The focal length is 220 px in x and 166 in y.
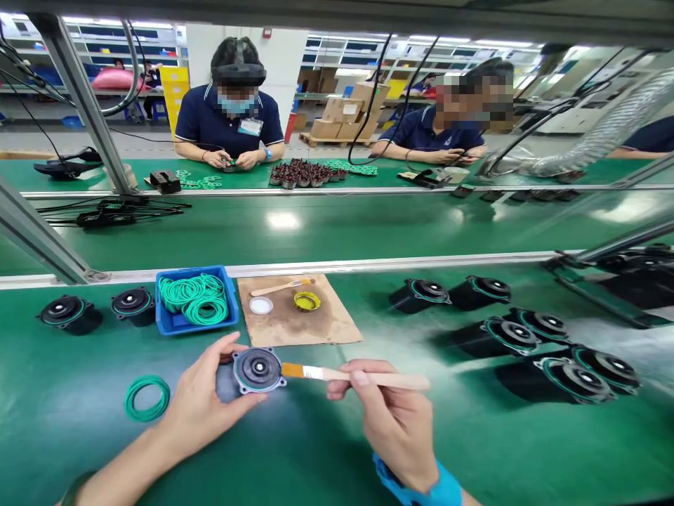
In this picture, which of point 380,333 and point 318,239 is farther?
point 318,239

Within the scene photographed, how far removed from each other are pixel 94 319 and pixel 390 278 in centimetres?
57.3

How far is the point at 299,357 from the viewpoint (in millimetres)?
354

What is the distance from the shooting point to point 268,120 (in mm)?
915

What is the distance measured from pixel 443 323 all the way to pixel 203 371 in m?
0.44

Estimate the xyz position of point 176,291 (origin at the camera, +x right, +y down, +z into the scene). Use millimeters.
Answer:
(-239, 85, 289)

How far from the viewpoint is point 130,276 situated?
32.0cm

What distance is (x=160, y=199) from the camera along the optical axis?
0.56 meters

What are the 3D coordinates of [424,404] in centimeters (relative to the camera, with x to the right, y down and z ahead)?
(6.7, 17.3, 24.4)

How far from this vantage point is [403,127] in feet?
4.36

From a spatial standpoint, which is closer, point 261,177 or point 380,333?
point 380,333

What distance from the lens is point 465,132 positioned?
1.48 metres

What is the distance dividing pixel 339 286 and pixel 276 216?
0.50 meters

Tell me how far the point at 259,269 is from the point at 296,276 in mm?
79

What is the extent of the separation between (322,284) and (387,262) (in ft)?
0.68

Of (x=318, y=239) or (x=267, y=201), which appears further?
(x=318, y=239)

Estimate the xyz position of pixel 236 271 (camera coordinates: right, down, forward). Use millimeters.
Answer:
(-190, 53, 421)

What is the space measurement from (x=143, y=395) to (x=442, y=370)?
0.44 metres

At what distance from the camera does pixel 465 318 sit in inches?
22.21

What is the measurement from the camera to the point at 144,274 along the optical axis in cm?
33.5

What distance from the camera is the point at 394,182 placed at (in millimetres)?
1085
